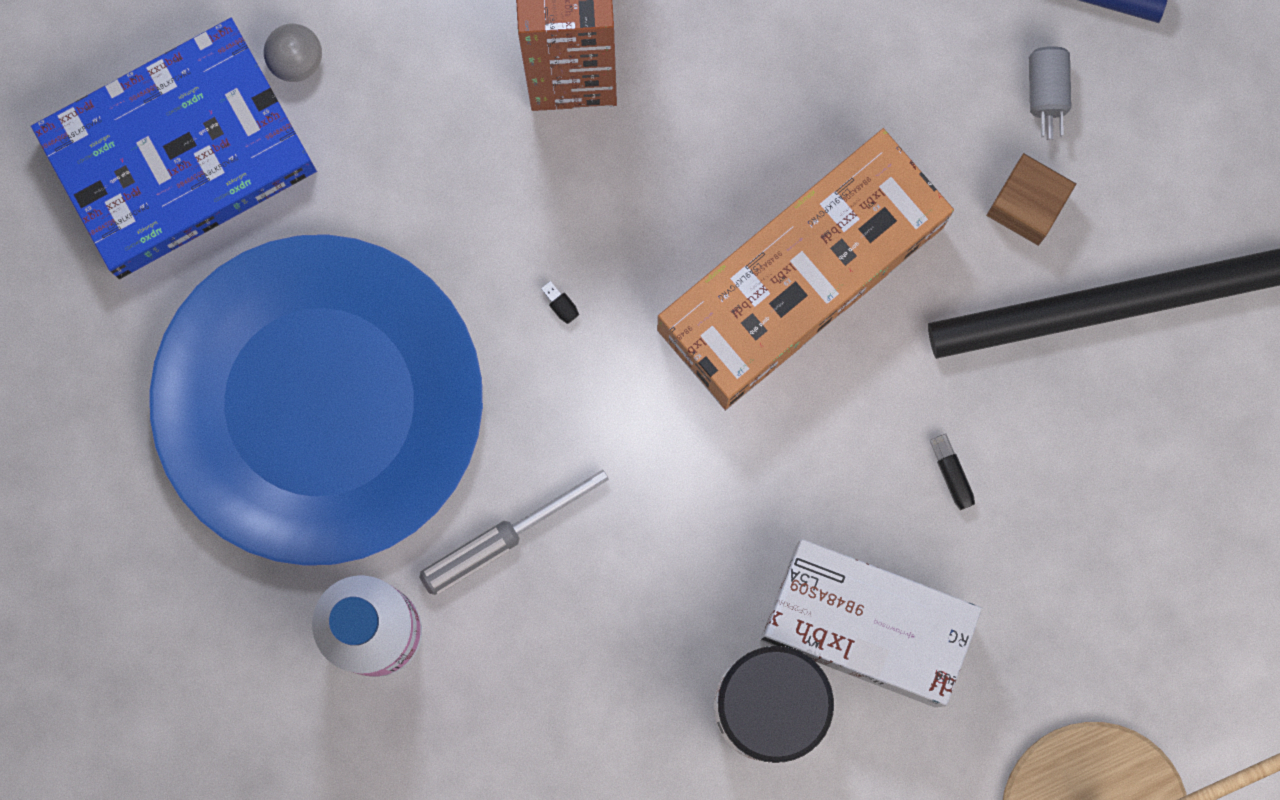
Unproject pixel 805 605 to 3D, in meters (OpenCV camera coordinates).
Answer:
(0.107, 0.133, 1.875)

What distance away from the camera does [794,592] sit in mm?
1876

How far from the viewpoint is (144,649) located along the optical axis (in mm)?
1948

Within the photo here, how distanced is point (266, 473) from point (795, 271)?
15.08 inches

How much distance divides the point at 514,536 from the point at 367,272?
20.6 centimetres

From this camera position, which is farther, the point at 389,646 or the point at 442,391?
the point at 442,391

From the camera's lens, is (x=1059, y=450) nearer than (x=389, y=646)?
No

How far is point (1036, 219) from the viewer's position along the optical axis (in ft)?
6.368

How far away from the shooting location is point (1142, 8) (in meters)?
1.978

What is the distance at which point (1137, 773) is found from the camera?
6.313ft

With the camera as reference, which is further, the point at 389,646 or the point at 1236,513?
the point at 1236,513

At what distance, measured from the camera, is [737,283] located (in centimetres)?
190.5

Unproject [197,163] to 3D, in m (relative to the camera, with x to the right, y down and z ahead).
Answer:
(-0.297, -0.159, 1.946)

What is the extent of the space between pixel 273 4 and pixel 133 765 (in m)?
0.529

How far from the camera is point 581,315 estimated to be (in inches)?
77.76

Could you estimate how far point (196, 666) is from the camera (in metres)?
1.947

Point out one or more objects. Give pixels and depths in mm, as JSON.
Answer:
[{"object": "ball", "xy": [292, 52], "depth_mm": 1957}, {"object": "box", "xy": [173, 149], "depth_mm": 1947}]

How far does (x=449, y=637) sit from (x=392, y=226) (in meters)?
0.284
